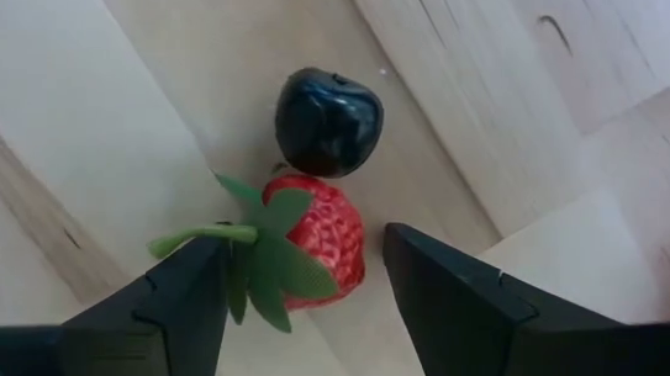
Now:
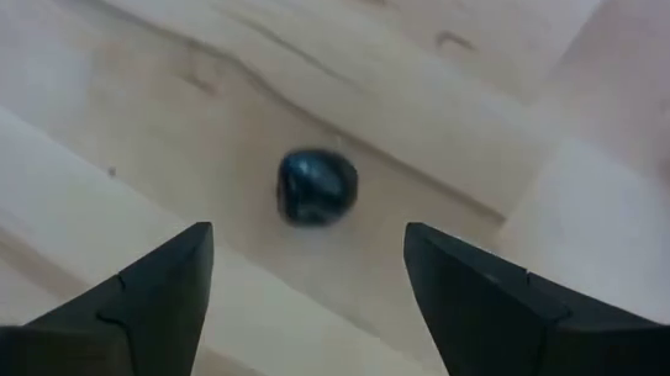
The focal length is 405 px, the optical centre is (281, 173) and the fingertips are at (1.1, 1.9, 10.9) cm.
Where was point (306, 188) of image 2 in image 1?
[333, 114]
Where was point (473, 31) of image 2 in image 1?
[576, 31]
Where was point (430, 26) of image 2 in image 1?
[541, 3]
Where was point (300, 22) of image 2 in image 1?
out of view
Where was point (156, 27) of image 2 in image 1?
out of view
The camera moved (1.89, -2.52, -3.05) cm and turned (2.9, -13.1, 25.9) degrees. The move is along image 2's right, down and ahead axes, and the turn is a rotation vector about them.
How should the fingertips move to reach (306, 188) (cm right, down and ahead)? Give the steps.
In image 1: (333, 114)
Lens distortion: small
Corrected for the turn = (333, 114) rotated by (-2.9, 13.1, -25.9) degrees = (399, 93)
Parallax in y = 93 - 188 = -95 px
Pixels from centre = 93 - 173 = -80 px
Depth = (focal length · move down - pixels from centre · move ahead) / parallax = (405 · (-2.52) - (-80) · (-3.05)) / (-95) = (-1020.6 - 244) / (-95) = -1264.6 / (-95) = 13.3 cm
Right of the camera = (x - centre x) · depth / focal length = (306 - 281) · 13.3 / 405 = 0.8 cm
Down from the camera = (y - centre y) · depth / focal length = (188 - 173) · 13.3 / 405 = 0.5 cm
Offset = (right, down, depth) - fingertips = (0.8, 0.5, 13.3) - (1.1, 1.9, 10.9) = (-0.3, -1.4, 2.4) cm
Between the fingers? no
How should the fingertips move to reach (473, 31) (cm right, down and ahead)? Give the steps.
In image 1: (576, 31)
Lens distortion: small
Corrected for the turn = (576, 31) rotated by (-2.9, 13.1, -25.9) degrees = (620, -128)
Parallax in y = -128 - 31 = -159 px
Pixels from centre = -128 - 173 = -301 px
Depth = (focal length · move down - pixels from centre · move ahead) / parallax = (405 · (-2.52) - (-301) · (-3.05)) / (-159) = (-1020.6 - 918.05) / (-159) = -1938.65 / (-159) = 12.2 cm
Right of the camera = (x - centre x) · depth / focal length = (473 - 281) · 12.2 / 405 = 5.8 cm
Down from the camera = (y - centre y) · depth / focal length = (31 - 173) · 12.2 / 405 = -4.3 cm
Offset = (right, down, depth) - fingertips = (5.8, -4.3, 12.2) - (1.1, 1.9, 10.9) = (4.7, -6.2, 1.3) cm
Between the fingers? no
